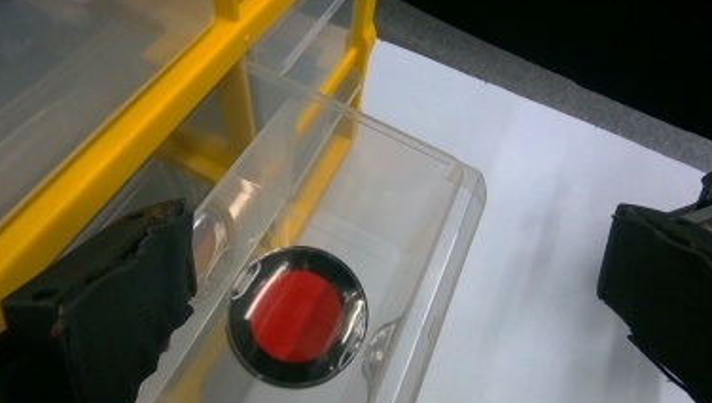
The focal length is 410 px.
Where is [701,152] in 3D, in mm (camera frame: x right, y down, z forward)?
(1075, -153, 1262)

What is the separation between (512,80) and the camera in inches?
50.89

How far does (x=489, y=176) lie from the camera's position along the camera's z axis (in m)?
0.389

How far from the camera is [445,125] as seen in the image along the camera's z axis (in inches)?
16.30

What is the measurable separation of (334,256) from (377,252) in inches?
1.00

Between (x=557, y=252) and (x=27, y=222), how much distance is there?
1.200 feet

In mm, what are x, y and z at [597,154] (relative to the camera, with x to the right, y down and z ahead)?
(247, -48, 417)

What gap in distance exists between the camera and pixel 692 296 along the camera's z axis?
2.70 inches

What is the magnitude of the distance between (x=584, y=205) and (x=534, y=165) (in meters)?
0.058

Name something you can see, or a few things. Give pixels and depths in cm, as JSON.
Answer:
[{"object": "white table", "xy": [544, 209], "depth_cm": 37.8}, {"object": "disc", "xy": [296, 316], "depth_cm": 17.5}]

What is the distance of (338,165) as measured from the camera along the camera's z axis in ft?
0.573

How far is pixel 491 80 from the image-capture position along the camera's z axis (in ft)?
4.228

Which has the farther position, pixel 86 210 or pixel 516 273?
pixel 516 273

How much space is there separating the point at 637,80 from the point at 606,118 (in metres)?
0.129

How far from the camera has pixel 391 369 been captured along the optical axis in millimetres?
105

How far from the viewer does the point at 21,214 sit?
97mm

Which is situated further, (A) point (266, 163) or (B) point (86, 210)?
(A) point (266, 163)

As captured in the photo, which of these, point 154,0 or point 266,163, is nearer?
point 154,0
